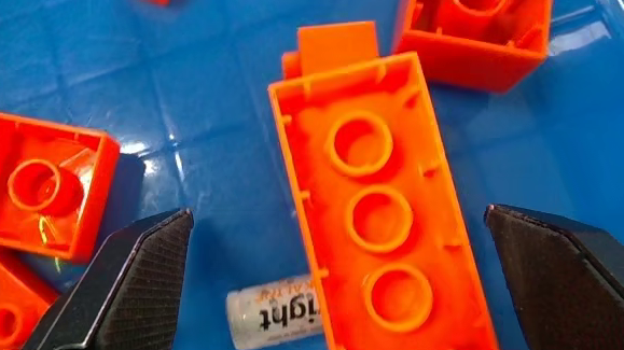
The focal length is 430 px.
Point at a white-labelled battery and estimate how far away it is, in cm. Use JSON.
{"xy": [275, 312], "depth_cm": 10.5}
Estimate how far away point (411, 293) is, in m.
0.090
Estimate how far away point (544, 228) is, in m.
0.079
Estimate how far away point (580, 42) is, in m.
0.119
